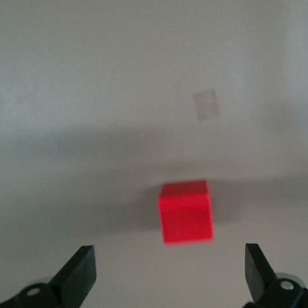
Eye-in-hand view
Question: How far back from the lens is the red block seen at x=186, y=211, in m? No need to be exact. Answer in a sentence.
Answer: Seen from the camera, the red block seen at x=186, y=211 lies at a depth of 0.24 m.

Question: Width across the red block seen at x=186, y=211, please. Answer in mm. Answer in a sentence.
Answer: Side to side, the width of the red block seen at x=186, y=211 is about 50 mm.

